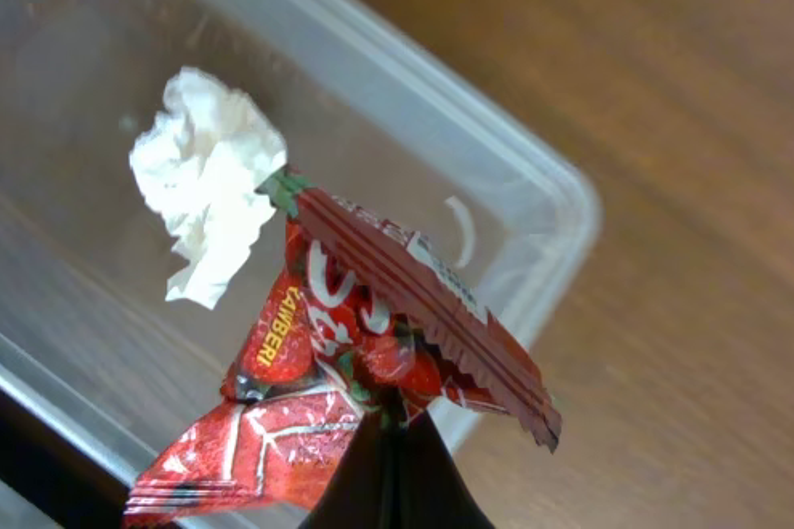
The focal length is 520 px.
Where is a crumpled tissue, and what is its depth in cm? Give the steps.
Pixel: (210, 178)
Edges: (130, 155), (261, 227)
Size in the image = √((261 − 130)² + (227 − 155)²) = 149 px
True size ≈ 7.7 cm
Distance from the camera = focal length × true size ÷ size in the image = 520 × 7.7 ÷ 149 = 26.9 cm
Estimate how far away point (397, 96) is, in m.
0.29
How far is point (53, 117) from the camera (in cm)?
29.1
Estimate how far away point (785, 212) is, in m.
0.29
